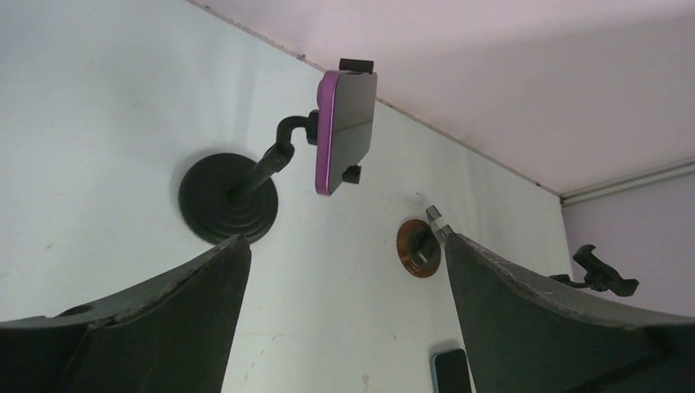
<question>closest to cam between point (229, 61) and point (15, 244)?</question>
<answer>point (15, 244)</answer>
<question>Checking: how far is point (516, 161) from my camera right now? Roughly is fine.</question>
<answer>0.80 m</answer>
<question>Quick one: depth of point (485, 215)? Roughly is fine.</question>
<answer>0.70 m</answer>
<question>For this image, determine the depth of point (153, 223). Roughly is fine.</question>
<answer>0.36 m</answer>
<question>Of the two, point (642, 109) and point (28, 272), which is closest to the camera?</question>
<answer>point (28, 272)</answer>
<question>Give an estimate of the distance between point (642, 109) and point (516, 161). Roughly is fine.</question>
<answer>0.24 m</answer>
